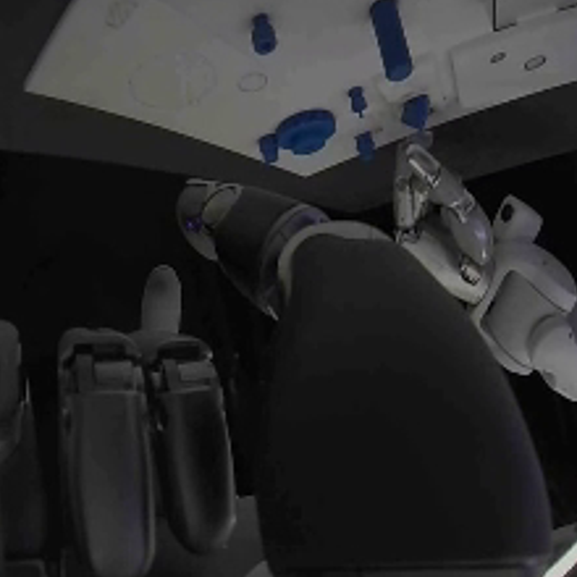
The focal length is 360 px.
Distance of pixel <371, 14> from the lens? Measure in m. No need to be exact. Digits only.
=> 0.18
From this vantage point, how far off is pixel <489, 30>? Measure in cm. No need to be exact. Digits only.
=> 23
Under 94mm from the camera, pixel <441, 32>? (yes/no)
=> no
